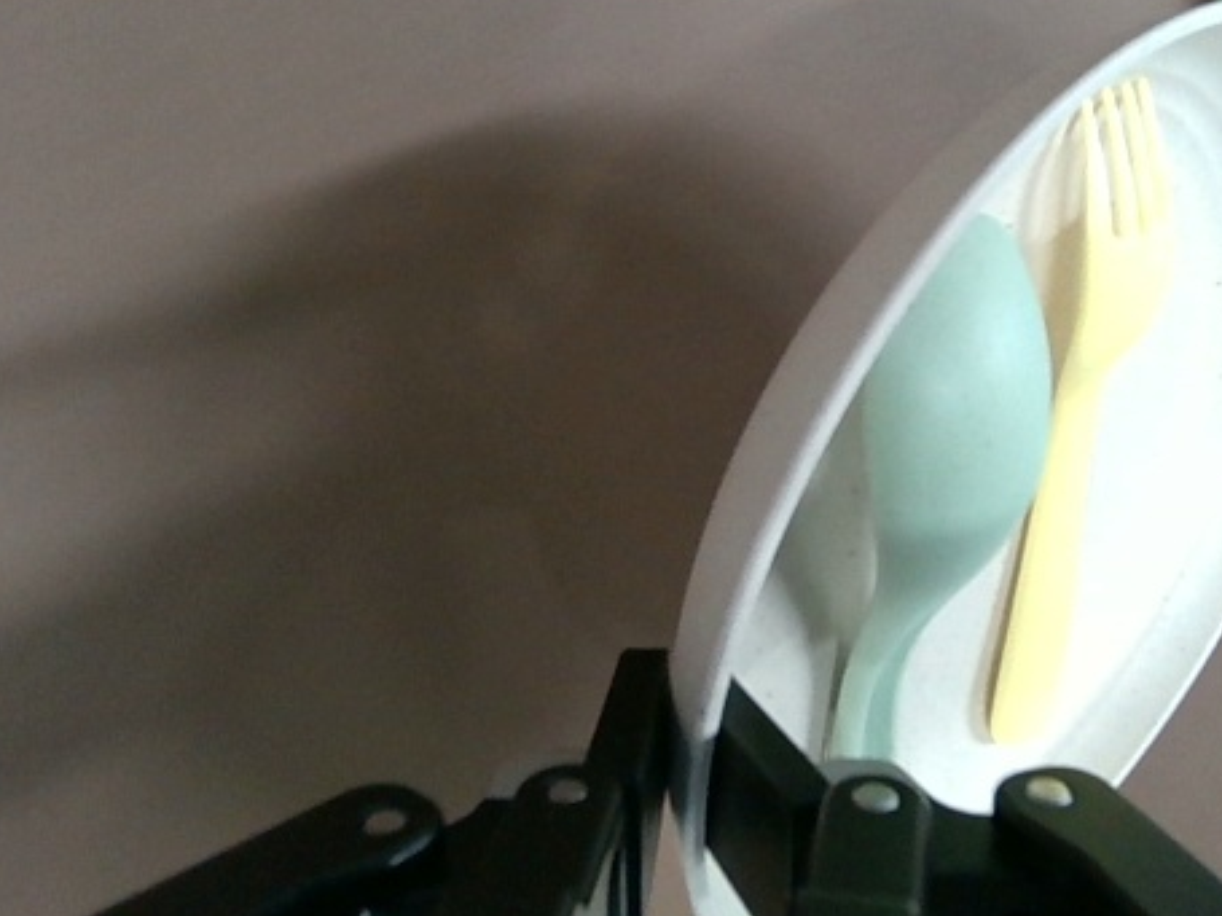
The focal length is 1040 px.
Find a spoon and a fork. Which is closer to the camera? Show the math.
Spoon: pixel (954, 388), depth ≈ 16.5 cm
Fork: pixel (1129, 192), depth ≈ 18.9 cm
Comparison: 16.5 < 18.9
Closer: spoon
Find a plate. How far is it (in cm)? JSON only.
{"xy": [1217, 398], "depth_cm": 23.8}
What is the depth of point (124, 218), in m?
0.19
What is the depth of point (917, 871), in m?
0.10
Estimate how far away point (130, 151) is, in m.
0.18
